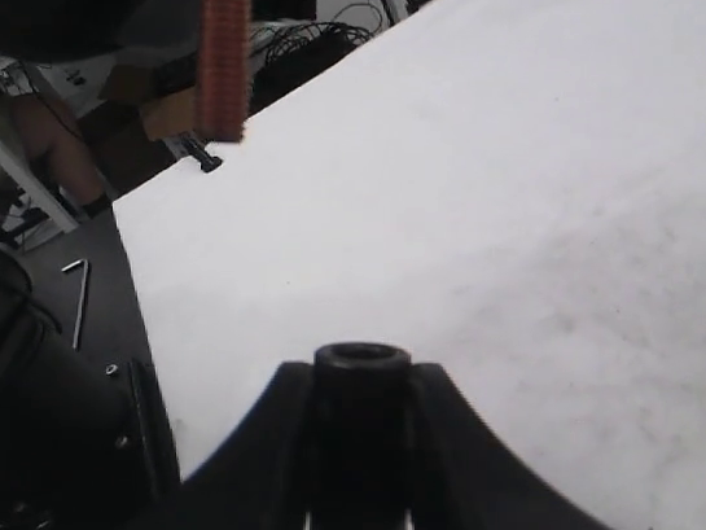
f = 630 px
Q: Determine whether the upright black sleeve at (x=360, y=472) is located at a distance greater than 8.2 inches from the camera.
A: no
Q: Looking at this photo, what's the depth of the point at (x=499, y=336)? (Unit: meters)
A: 0.373 meters
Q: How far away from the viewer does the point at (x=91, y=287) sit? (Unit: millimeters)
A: 590 millimeters
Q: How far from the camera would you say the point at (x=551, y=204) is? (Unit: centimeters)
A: 43.0 centimeters
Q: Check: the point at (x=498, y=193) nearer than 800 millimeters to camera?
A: yes
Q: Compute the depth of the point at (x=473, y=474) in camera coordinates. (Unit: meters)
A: 0.081 meters
